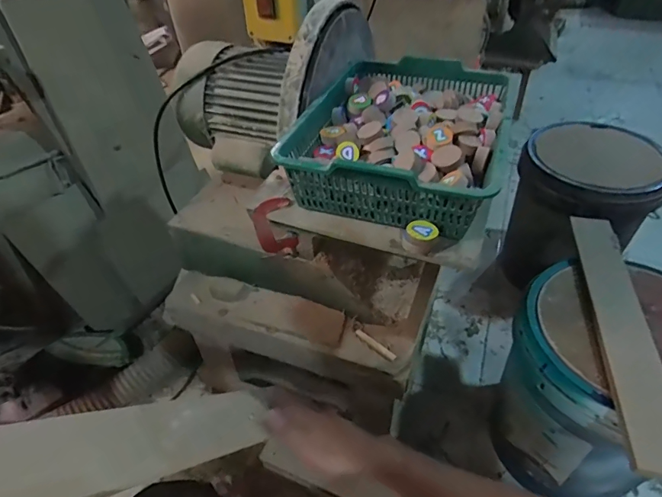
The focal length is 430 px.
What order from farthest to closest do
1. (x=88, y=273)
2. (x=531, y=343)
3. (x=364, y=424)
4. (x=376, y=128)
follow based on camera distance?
(x=88, y=273), (x=364, y=424), (x=531, y=343), (x=376, y=128)

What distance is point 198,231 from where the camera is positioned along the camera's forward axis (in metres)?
0.750

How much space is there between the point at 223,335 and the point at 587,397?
1.921 ft

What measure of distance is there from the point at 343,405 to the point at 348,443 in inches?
18.97

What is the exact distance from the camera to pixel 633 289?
0.678 m

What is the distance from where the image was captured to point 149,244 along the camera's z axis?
115.1 centimetres

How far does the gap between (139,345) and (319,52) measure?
0.902m

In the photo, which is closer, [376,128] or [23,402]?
[376,128]

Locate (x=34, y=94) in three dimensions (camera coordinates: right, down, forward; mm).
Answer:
(-639, -333, 936)

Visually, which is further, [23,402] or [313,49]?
[23,402]

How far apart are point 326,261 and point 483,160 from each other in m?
0.295

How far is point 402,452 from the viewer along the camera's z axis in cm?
45.4

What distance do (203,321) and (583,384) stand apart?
61.4 centimetres

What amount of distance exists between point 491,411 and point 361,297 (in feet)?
1.557

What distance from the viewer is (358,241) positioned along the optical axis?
1.571 ft

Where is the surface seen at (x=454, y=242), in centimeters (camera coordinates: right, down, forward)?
(13.1, -0.7, 46.0)

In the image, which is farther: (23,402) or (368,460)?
(23,402)

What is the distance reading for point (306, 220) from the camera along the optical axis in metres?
0.492

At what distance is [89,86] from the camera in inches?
40.30

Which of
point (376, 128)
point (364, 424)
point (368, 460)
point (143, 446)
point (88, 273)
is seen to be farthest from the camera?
point (88, 273)

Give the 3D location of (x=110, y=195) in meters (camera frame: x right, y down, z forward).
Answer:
(-0.558, -0.134, 1.096)

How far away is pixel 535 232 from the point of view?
1071 millimetres

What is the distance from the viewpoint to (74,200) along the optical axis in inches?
41.37
